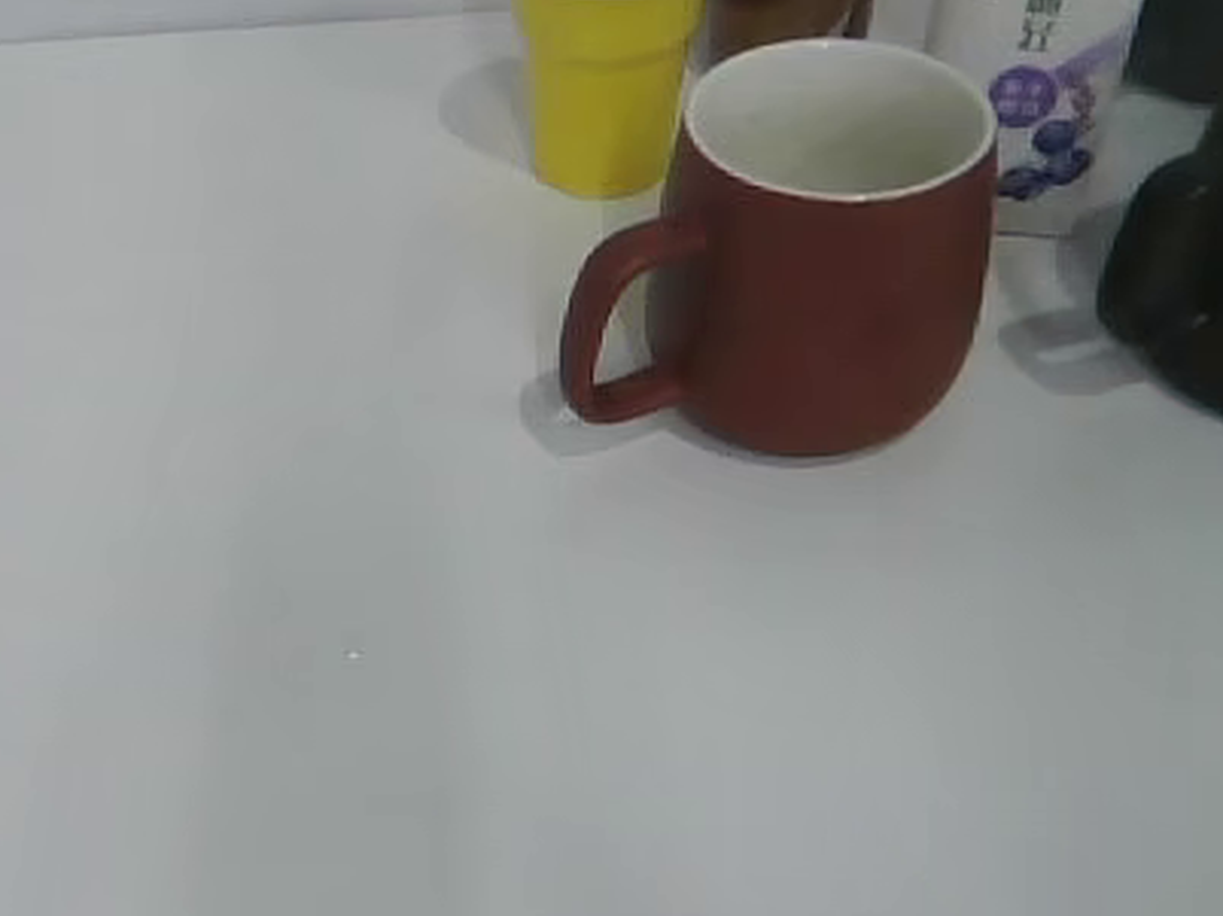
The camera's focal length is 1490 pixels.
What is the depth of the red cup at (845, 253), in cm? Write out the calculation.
Actual size ≈ 8.5 cm
Opposite edges: (661, 216), (983, 281)
Size in pixels = √((983 − 661)² + (281 − 216)²) = 328 px
Distance = focal length × actual size / size in pixels = 1490 × 8.5 / 328 = 38.6 cm
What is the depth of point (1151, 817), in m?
0.329
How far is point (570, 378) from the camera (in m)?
0.401
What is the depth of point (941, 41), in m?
0.449
